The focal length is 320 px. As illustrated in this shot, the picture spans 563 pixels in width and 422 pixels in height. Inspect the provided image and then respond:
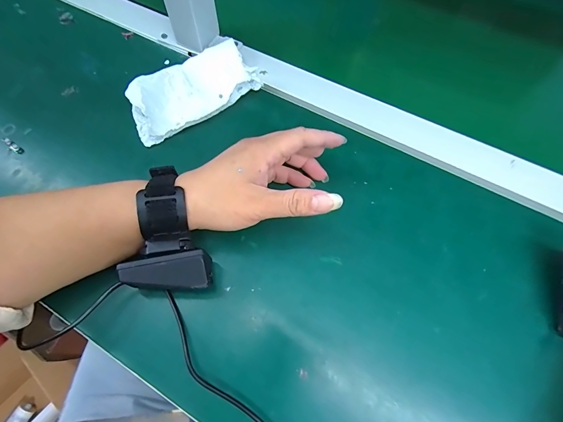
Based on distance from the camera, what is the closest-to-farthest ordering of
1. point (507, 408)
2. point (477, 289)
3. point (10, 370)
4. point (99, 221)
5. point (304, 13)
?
point (99, 221), point (507, 408), point (477, 289), point (304, 13), point (10, 370)

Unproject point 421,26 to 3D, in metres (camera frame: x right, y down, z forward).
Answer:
(0.268, -0.358, 0.646)

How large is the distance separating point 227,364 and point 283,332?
51mm

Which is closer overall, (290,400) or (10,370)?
(290,400)

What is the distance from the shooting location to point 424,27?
648mm

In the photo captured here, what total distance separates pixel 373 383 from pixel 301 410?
2.31 inches

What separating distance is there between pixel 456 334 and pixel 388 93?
59.3cm

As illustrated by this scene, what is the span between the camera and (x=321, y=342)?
260 millimetres

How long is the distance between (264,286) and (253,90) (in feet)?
0.696

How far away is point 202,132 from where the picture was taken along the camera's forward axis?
348 millimetres

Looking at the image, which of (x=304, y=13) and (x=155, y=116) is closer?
(x=155, y=116)

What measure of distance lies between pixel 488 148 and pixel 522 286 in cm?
13.8

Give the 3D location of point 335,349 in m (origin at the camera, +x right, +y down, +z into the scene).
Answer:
(0.042, 0.110, 0.258)

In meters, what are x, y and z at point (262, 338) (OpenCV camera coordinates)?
(-0.016, 0.103, 0.259)

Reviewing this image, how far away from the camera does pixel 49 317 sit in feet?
2.389

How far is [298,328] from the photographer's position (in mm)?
264

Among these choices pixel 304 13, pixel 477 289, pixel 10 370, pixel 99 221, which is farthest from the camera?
pixel 10 370

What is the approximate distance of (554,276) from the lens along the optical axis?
0.277 metres

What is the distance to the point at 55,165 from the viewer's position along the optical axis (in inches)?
12.38

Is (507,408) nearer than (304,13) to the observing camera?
Yes

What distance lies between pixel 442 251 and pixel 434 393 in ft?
0.370

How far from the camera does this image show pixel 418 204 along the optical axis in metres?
0.309

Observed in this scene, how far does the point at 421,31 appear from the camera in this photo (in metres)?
0.651
